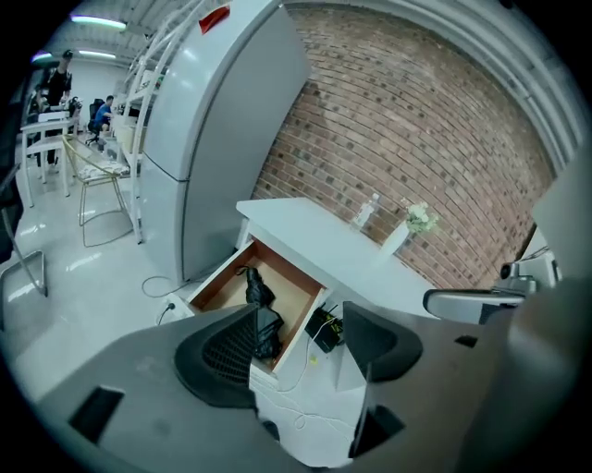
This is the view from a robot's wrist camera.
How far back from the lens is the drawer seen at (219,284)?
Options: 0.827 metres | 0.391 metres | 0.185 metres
0.391 metres
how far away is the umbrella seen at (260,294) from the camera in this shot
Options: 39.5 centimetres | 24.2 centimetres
39.5 centimetres
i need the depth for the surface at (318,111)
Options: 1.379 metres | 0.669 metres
0.669 metres
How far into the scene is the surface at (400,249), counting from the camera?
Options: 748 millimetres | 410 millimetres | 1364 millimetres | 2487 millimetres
748 millimetres
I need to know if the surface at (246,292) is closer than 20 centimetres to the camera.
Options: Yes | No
No
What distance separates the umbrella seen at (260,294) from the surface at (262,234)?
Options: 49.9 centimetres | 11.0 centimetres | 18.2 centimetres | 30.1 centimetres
18.2 centimetres
